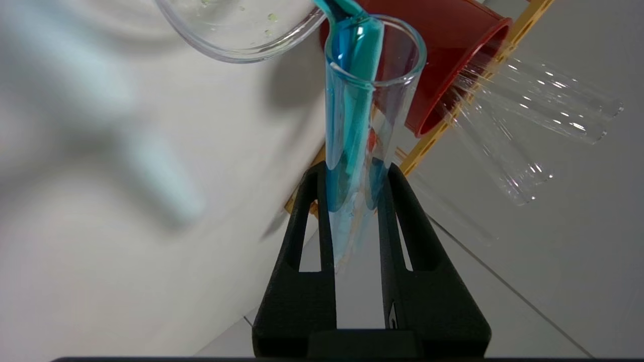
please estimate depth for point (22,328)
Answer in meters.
around 0.185 m
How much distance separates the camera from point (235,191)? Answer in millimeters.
around 272 mm
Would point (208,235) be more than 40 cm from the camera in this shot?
nope
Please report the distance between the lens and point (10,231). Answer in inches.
around 5.4 in
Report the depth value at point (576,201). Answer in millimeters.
around 431 mm
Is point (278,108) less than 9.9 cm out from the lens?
nope
